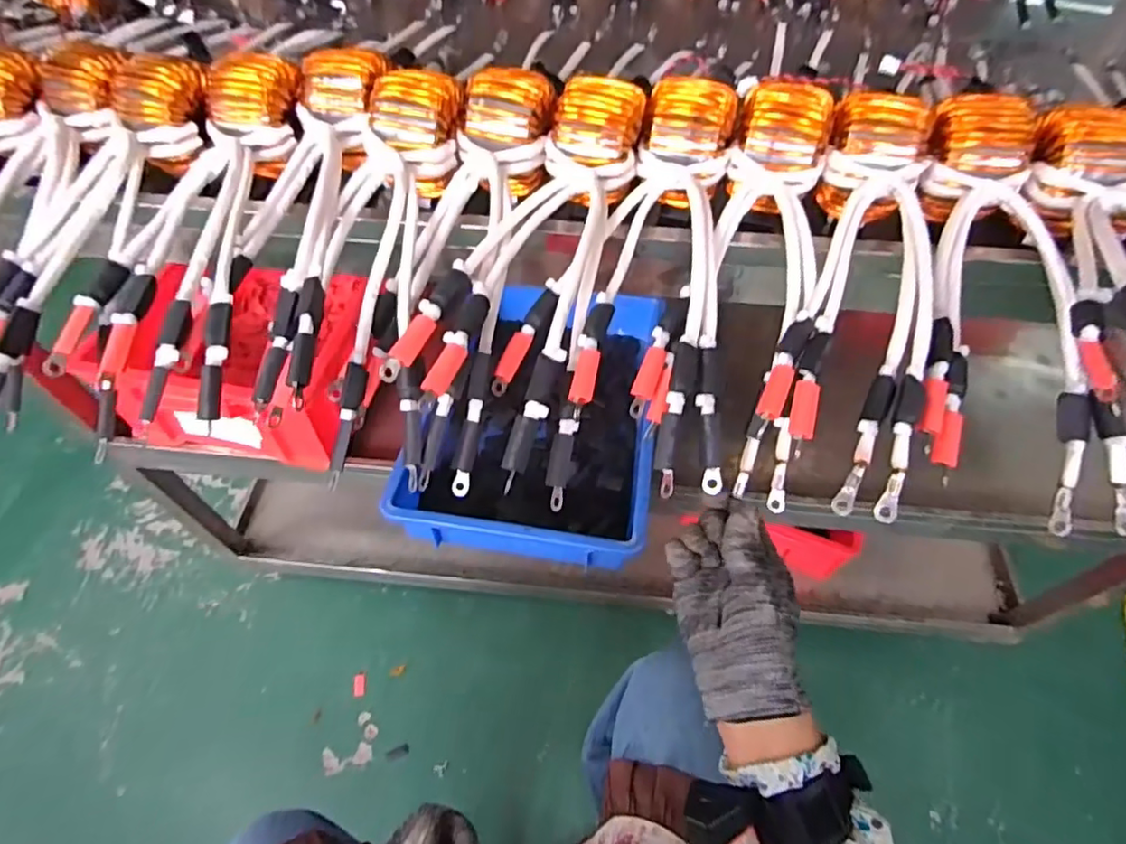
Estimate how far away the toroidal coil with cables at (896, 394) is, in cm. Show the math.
Endpoints: (926, 106), (831, 506)
Actual span ≈ 28.2 cm
Span in pixels = √((926 - 831)² + (506 - 106)²) = 411 px
Focal length ≈ 600 px
Depth = focal length × actual span / span in pixels = 600 × 28.2 / 411 = 41.2 cm
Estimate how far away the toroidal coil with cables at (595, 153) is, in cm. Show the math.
Endpoints: (606, 78), (507, 494)
Actual span ≈ 29.4 cm
Span in pixels = √((606 - 507)² + (494 - 78)²) = 428 px
Depth = focal length × actual span / span in pixels = 600 × 29.4 / 428 = 41.2 cm
